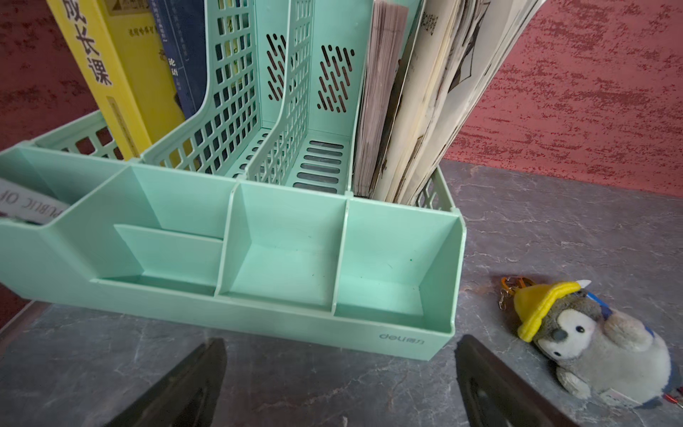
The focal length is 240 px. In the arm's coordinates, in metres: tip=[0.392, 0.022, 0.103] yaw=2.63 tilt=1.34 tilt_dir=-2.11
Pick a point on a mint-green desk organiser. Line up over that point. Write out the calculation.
Mint-green desk organiser: pixel (258, 324)
Where the gripper would land: (321, 413)
Gap right in the picture ≈ -0.050 m
Gap up in the picture ≈ 0.043 m
Picture right, in the arm's axes = (cos(yaw), sin(yaw)) = (cos(2.63), sin(2.63)) = (-0.872, 0.490)
Picture up, in the arm's axes = (-sin(yaw), cos(yaw)) = (-0.490, -0.872)
Move = gap right × picture right + gap up × picture up = -0.050 × (-0.872, 0.490) + 0.043 × (-0.490, -0.872) = (0.023, -0.062) m
New position = tip + move = (0.392, 0.022) + (0.023, -0.062) = (0.415, -0.040) m
Length of the move = √(0.023² + (-0.062)²) = 0.066 m
Lined up before moving (within 0.02 m)? 0.066 ≥ 0.02, so no
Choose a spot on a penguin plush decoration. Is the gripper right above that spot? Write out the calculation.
Penguin plush decoration: pixel (591, 340)
Where the gripper would land: (321, 413)
Gap right in the picture ≈ 0.182 m
Gap up in the picture ≈ 0.032 m
Picture right, in the arm's axes = (cos(yaw), sin(yaw)) = (cos(2.63), sin(2.63)) = (-0.872, 0.490)
Picture up, in the arm's axes = (-sin(yaw), cos(yaw)) = (-0.490, -0.872)
Move = gap right × picture right + gap up × picture up = 0.182 × (-0.872, 0.490) + 0.032 × (-0.490, -0.872) = (-0.174, 0.061) m
New position = tip + move = (0.392, 0.022) + (-0.174, 0.061) = (0.218, 0.083) m
Length of the move = √((-0.174)² + 0.061²) = 0.184 m
Lined up (within 0.02 m)? 0.184 ≥ 0.02, so no
